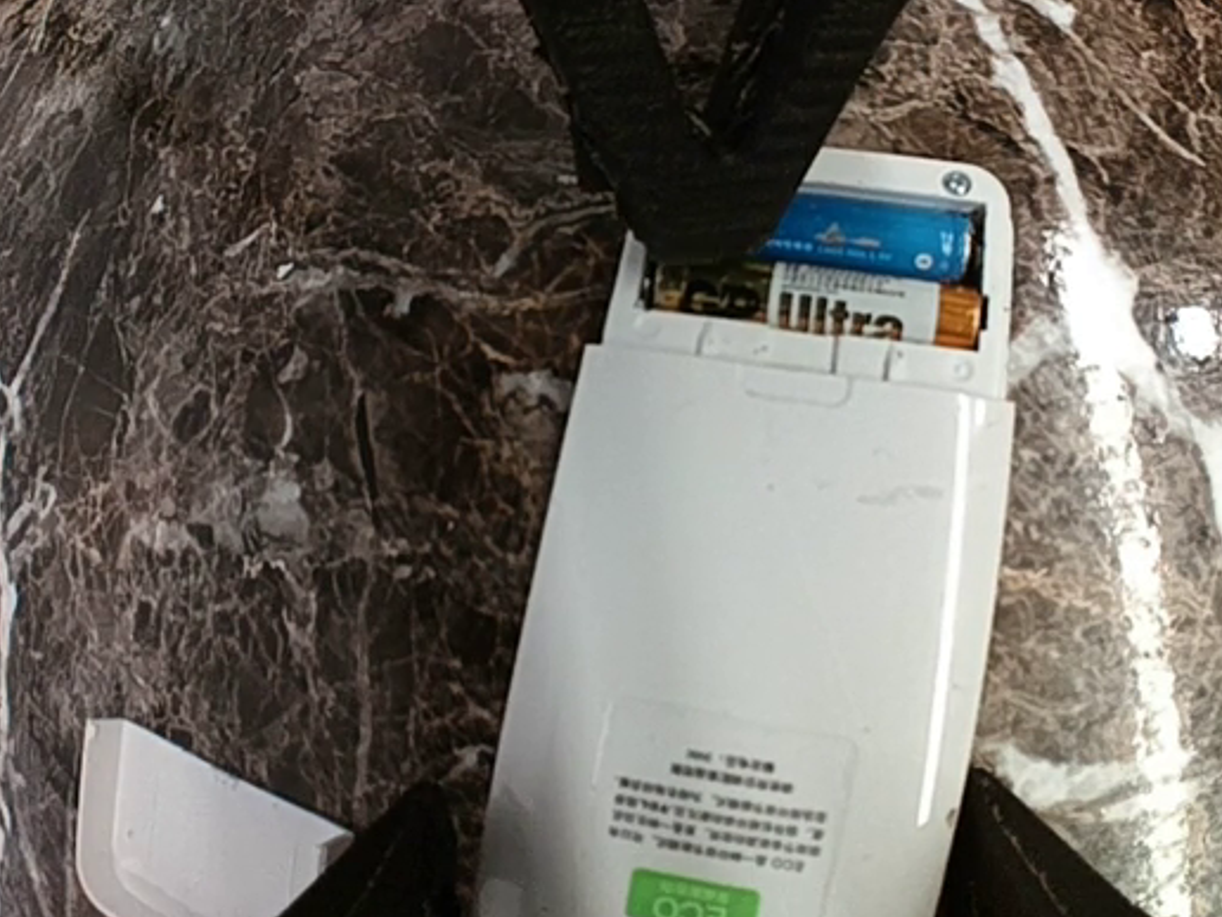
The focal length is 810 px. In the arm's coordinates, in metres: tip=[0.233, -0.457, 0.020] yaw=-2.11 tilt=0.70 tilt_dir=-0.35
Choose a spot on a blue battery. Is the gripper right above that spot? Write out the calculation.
Blue battery: at (849, 233)
Spot straight below the gripper: (702, 822)
Gap right in the image ≈ 0.022 m
Gap up in the image ≈ 0.074 m
Image right, in the arm's axes = (cos(yaw), sin(yaw)) = (cos(-2.11), sin(-2.11)) = (-0.513, -0.858)
Image up, in the arm's axes = (-sin(yaw), cos(yaw)) = (0.858, -0.513)
Move = gap right * image right + gap up * image up = 0.022 * (-0.513, -0.858) + 0.074 * (0.858, -0.513) = (0.052, -0.057) m
Target = tip + move = (0.233, -0.457) + (0.052, -0.057) = (0.285, -0.514) m
Length of the move = sqrt(0.052^2 + (-0.057)^2) = 0.077 m
Lined up (within 0.02 m)? 0.077 >= 0.02, so no
